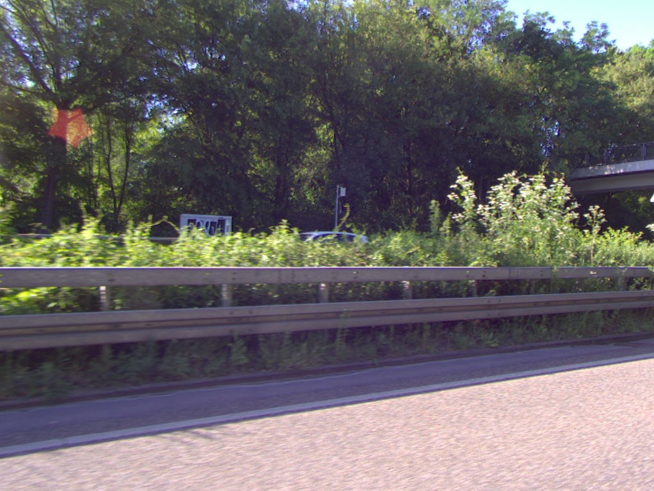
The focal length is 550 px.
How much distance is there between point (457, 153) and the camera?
28.7 metres

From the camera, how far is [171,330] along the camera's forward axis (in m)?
5.72

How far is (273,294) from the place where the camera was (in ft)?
22.4

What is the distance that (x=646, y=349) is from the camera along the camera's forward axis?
801cm

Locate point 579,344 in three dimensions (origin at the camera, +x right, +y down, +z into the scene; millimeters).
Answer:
(3829, 1447, 8286)

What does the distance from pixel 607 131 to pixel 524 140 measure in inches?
439

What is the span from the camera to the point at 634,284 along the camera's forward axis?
11.1 m

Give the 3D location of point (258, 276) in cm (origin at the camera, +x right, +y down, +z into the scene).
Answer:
(-80, 34, 641)

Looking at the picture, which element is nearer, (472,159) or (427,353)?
(427,353)

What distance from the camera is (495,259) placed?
861cm

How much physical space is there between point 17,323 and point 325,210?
2675cm

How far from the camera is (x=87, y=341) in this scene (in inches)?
211

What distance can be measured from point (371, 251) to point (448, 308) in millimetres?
1474

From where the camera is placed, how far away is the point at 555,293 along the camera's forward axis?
8.90 meters

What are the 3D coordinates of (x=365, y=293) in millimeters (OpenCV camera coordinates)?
(536, 660, 7703)

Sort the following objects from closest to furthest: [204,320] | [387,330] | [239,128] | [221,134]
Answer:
[204,320] → [387,330] → [221,134] → [239,128]

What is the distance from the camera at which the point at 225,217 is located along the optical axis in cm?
2387

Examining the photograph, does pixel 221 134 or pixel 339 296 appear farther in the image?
pixel 221 134

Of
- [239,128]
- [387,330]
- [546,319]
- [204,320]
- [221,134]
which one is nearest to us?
[204,320]

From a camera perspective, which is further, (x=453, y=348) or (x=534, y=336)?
(x=534, y=336)

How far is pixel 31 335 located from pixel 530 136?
3041 cm

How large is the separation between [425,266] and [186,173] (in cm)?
1689

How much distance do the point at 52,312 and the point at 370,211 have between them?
87.6ft
